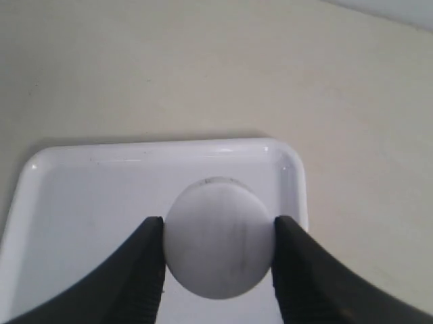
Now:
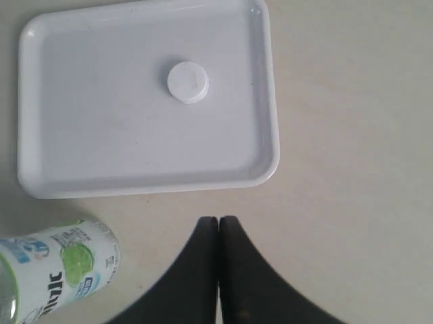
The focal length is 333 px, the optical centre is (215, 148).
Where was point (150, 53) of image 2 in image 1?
[159, 203]
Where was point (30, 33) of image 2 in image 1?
[33, 166]
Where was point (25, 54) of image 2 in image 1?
[22, 189]
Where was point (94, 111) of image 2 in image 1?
[81, 268]
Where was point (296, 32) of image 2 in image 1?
[341, 198]
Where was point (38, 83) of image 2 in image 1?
[29, 224]
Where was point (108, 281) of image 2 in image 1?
out of view
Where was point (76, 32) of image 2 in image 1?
[83, 169]
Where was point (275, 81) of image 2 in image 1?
hidden
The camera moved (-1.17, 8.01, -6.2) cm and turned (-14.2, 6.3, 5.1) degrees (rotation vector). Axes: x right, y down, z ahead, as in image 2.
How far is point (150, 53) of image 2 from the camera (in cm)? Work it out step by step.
Same point in image 1: (159, 203)
Lens distortion: small
With the camera's turn undone = (159, 203) rotated by (14.2, -6.3, -5.1) degrees = (123, 127)
Shift in y = 127 - 53 = 74 px
Pixels from centre = 127 - 148 = -21 px
Depth = (focal length * move down - pixels from centre * move ahead) / shift = (333 * 8.01 - (-21) * (-6.2)) / 74 = (2667.33 - 130.2) / 74 = 2537.13 / 74 = 34.3 cm
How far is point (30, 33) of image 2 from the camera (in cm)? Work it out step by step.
Same point in image 1: (33, 166)
Lens distortion: small
With the camera's turn undone = (33, 166) rotated by (14.2, -6.3, -5.1) degrees = (-22, 100)
Shift in y = 100 - 33 = 67 px
Pixels from centre = 100 - 148 = -48 px
Depth = (focal length * move down - pixels from centre * move ahead) / shift = (333 * 8.01 - (-48) * (-6.2)) / 67 = (2667.33 - 297.6) / 67 = 2369.73 / 67 = 35.4 cm
